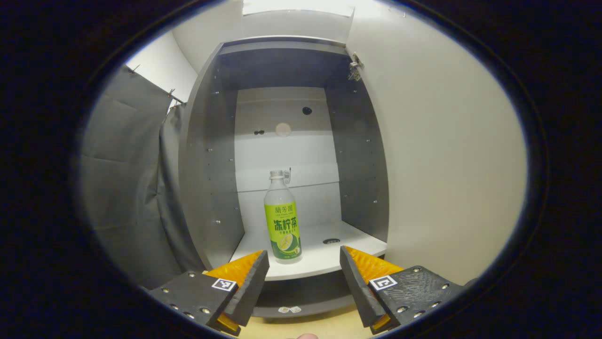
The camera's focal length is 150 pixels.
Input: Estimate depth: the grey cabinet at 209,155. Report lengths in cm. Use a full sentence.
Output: The camera's distance to the grey cabinet at 209,155 comes out to 23.8 centimeters.
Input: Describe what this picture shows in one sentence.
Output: An open gripper with black and orange fingers faces an open grey cabinet with a clear bottle with a green label standing inside.
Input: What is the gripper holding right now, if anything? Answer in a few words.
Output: Nothing, it's empty
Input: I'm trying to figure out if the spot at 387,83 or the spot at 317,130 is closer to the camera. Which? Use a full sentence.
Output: Between the spot at 387,83 and the spot at 317,130, the one closer to the camera is the spot at 387,83.
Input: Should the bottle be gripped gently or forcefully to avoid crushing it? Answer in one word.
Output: Gently
